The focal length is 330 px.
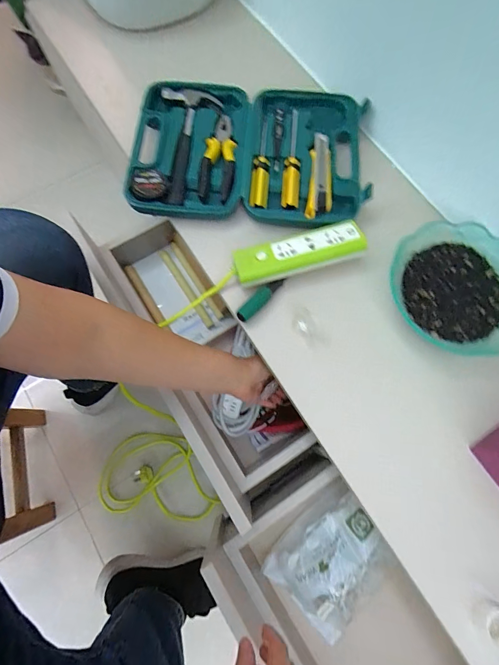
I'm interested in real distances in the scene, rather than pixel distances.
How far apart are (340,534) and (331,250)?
1.560 ft

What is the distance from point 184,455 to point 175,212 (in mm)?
513

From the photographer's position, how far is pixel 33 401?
0.76 m

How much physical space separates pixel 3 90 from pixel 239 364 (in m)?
1.59

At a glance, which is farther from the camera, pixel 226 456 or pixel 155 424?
pixel 155 424

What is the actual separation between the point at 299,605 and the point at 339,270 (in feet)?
1.84

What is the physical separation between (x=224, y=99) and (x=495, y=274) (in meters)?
0.50

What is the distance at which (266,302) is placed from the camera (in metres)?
0.44

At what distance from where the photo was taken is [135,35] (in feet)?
2.37

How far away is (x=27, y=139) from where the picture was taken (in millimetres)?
1296

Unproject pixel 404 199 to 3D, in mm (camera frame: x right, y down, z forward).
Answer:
(250, -215, 530)

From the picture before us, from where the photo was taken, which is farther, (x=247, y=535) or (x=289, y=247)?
(x=247, y=535)

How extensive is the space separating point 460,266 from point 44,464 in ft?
2.88

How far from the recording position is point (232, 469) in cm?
52.3

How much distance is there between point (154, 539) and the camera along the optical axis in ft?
2.25

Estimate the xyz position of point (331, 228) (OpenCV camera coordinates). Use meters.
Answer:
(0.113, -0.144, 0.452)

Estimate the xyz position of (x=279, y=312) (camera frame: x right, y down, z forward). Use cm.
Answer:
(3.9, -2.6, 43.6)

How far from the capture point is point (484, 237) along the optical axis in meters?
0.44

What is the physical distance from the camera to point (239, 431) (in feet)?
1.88

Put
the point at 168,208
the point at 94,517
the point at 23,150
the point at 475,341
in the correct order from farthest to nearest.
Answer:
the point at 23,150, the point at 94,517, the point at 168,208, the point at 475,341

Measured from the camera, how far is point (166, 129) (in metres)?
0.55

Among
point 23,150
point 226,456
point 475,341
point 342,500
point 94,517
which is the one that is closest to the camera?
point 475,341

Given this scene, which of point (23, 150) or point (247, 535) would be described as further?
point (23, 150)
